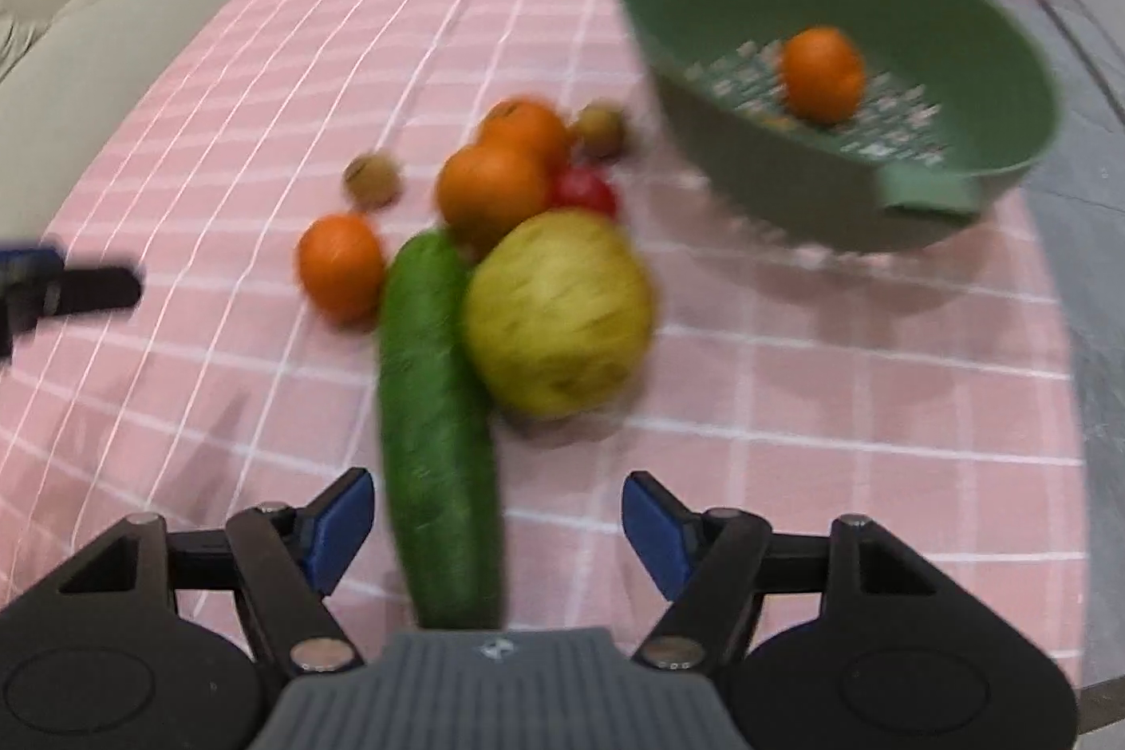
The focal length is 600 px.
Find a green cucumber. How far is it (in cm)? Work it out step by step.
Position in the image: (435, 406)
Edges: (380, 437), (488, 427)
Apparent span = √((488 − 380)² + (437 − 427)²) = 108 px
Physical span ≈ 3.5 cm
Distance from the camera = focal length × physical span / apparent span = 600 × 3.5 / 108 = 19.4 cm
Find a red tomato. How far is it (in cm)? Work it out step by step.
Position in the image: (581, 186)
Edges: (552, 183), (616, 195)
Apparent span = √((616 − 552)² + (195 − 183)²) = 65 px
Physical span ≈ 2.7 cm
Distance from the camera = focal length × physical span / apparent span = 600 × 2.7 / 65 = 24.9 cm
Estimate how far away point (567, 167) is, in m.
0.262
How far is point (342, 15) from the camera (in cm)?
40.4
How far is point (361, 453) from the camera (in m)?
0.223
